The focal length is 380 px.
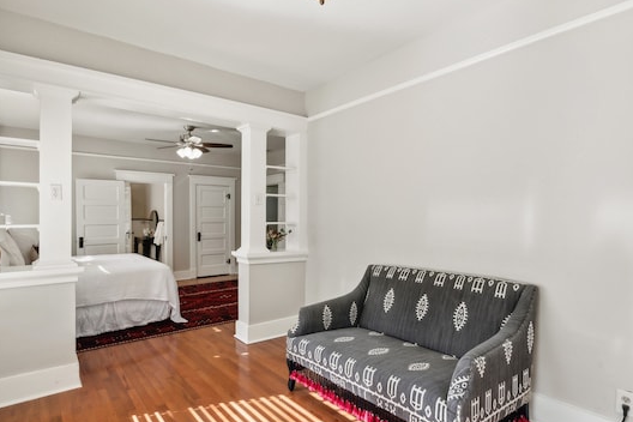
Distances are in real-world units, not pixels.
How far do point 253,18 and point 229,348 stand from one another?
2890mm

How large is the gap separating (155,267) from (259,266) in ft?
4.88

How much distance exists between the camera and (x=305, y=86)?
165 inches

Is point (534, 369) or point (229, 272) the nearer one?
point (534, 369)

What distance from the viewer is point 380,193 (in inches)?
135

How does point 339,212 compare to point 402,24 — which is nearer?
point 402,24

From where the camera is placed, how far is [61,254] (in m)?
2.79

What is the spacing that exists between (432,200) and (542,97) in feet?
3.34

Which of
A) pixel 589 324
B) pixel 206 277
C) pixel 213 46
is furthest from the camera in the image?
pixel 206 277

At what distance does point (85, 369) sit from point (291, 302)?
196 cm

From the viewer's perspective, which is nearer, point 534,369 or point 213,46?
point 534,369

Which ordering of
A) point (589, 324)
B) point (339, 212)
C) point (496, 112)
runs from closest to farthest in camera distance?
point (589, 324) → point (496, 112) → point (339, 212)

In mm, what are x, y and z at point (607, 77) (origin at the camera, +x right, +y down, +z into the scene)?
(1597, -734, 2077)

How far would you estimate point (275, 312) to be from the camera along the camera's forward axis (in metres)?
4.02

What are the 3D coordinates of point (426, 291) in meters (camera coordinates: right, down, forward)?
(0.79, 0.58, 2.72)

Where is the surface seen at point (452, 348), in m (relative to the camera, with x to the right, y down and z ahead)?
(0.87, 0.88, 2.41)

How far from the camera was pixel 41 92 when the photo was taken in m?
2.75

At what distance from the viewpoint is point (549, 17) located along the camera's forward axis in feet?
7.58

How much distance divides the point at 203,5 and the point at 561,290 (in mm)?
2962

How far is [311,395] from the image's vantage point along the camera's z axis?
2.73 m

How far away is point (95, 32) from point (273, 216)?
5767 mm

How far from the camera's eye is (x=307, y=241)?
14.0 ft

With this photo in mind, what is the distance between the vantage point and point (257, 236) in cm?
393
